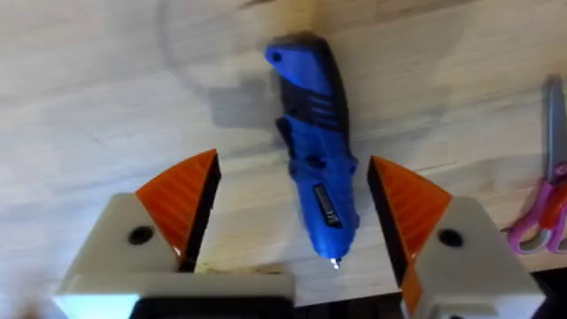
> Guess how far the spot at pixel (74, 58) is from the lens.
The spot at pixel (74, 58) lies at roughly 24.3 cm from the camera.
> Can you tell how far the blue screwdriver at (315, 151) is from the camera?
Measured from the camera, the blue screwdriver at (315, 151) is 24.4 cm away.
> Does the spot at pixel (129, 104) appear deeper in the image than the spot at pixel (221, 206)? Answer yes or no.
No.
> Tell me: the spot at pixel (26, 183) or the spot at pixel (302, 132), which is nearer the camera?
When the spot at pixel (26, 183) and the spot at pixel (302, 132) are compared by distance to the camera, the closer is the spot at pixel (302, 132).
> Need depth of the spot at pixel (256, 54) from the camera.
The distance between the lens and the spot at pixel (256, 54) is 24.5 cm.
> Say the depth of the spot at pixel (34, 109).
The range from the camera to the spot at pixel (34, 109) is 26.1 cm.
